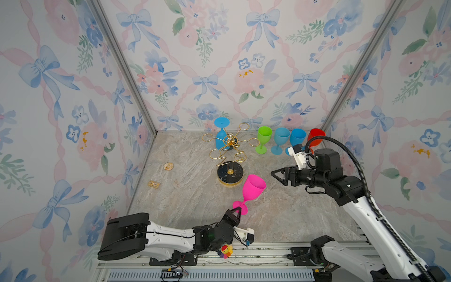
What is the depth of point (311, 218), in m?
0.87
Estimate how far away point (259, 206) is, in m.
0.90
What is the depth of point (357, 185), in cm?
48.3
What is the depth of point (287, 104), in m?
1.11
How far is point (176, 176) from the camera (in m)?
1.01
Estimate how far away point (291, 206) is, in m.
0.91
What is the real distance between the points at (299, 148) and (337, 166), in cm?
13.7
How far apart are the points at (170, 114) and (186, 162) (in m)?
0.35
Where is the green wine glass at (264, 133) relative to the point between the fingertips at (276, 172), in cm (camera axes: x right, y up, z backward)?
1.6, 18.3, -30.3
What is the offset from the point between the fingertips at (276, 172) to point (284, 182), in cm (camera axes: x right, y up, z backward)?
0.4, -2.3, 9.0
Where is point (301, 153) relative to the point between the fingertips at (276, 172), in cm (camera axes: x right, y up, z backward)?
6.5, 7.9, 8.2
